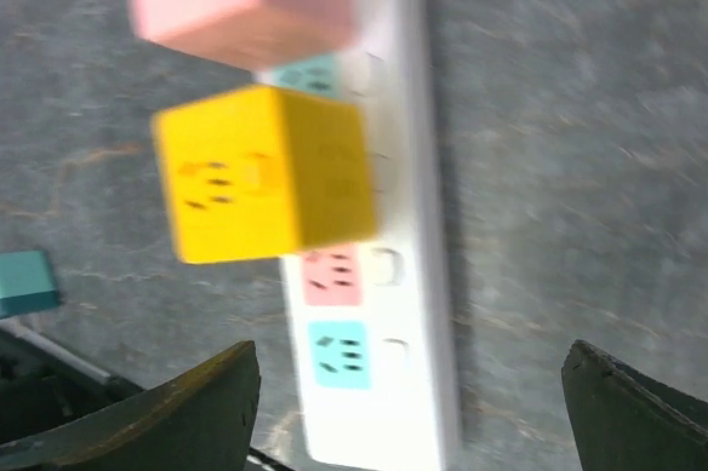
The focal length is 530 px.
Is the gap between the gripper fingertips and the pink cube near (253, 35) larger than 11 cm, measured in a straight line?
yes

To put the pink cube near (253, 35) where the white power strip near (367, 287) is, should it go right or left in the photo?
right

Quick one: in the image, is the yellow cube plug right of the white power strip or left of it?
left

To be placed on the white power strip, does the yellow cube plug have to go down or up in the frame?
down

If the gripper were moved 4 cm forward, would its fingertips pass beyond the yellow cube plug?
no

